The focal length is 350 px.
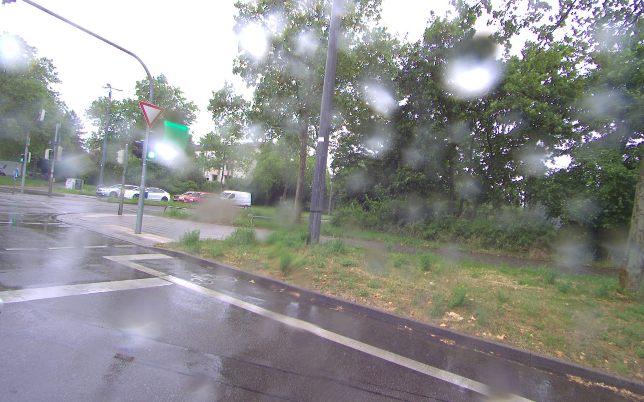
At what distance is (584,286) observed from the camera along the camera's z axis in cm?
668

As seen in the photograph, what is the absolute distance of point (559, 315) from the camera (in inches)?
215

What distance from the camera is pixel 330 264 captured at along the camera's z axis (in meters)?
7.83

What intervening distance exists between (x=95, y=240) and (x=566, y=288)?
10955 millimetres

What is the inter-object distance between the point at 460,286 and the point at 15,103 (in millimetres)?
51005

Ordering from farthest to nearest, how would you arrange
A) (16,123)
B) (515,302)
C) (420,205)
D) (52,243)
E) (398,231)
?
1. (16,123)
2. (420,205)
3. (398,231)
4. (52,243)
5. (515,302)

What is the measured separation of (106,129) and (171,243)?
3386 centimetres

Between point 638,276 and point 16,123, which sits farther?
point 16,123

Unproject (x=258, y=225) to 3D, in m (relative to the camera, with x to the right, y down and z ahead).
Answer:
(-2.88, 1.08, 15.91)

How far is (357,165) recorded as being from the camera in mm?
35029

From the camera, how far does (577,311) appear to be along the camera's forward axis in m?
5.58

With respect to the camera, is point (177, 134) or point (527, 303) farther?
point (177, 134)

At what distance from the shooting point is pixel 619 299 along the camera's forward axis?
626cm

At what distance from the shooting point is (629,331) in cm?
486

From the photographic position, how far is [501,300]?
19.7ft

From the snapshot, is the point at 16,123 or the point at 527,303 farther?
the point at 16,123

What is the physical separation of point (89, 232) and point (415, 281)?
9440mm

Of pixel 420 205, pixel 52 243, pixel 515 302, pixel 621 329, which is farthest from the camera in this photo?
pixel 420 205

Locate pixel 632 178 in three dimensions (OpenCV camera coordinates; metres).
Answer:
(10.82, -0.75, 11.91)

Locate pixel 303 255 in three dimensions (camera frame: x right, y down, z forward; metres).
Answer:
(-0.47, 1.31, 8.70)

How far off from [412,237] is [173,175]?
5369cm

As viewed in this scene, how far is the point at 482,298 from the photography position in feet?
19.7

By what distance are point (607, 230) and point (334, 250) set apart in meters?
10.8
